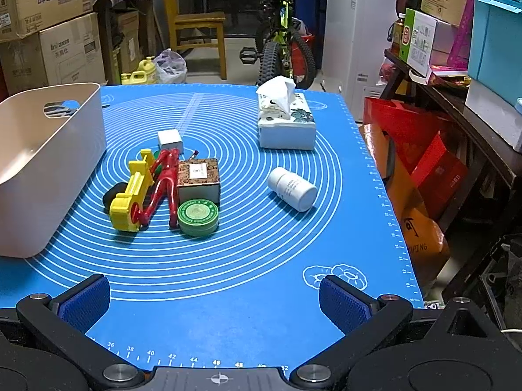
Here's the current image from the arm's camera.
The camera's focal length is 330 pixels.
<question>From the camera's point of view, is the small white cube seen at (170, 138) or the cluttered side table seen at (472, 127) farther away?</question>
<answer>The cluttered side table is further away.</answer>
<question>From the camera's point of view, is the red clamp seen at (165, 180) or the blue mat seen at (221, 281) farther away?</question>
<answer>The red clamp is further away.</answer>
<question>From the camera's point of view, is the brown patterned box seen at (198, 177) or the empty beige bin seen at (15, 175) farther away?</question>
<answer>The brown patterned box is further away.</answer>
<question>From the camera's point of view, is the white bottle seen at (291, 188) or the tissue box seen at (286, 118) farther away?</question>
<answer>The tissue box is further away.</answer>
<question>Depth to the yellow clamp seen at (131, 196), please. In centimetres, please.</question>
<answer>Looks like 36.7 centimetres.</answer>
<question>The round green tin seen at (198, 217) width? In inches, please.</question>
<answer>Probably around 1.8 inches.</answer>
